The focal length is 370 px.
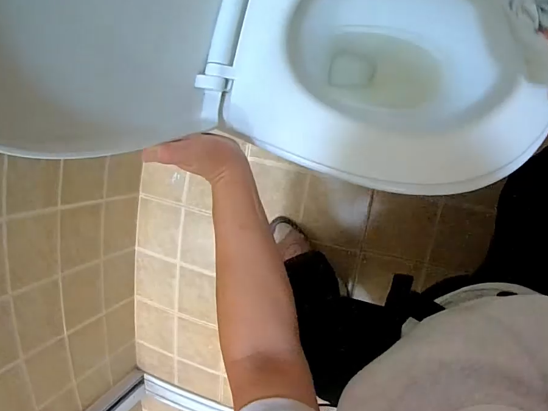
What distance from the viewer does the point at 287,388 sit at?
1.086 ft

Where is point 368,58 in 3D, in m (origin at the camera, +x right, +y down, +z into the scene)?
(0.161, -0.263, 0.612)

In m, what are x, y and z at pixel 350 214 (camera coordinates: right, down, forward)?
(0.167, 0.021, 0.810)

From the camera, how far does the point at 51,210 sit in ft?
2.203

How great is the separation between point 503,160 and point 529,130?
0.049 m

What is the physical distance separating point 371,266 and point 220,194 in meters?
0.529

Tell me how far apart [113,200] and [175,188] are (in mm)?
167

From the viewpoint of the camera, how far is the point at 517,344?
0.233 metres

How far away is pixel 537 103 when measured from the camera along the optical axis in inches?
13.42

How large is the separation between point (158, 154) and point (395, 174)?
10.89 inches

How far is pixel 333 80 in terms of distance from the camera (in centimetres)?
64.8

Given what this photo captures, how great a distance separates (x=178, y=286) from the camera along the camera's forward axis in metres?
0.975

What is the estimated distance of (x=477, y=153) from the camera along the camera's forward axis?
0.404 meters

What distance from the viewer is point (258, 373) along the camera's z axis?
0.343 metres

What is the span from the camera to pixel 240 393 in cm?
34.2

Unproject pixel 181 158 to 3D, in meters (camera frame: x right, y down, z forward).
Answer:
(-0.093, -0.045, 0.359)
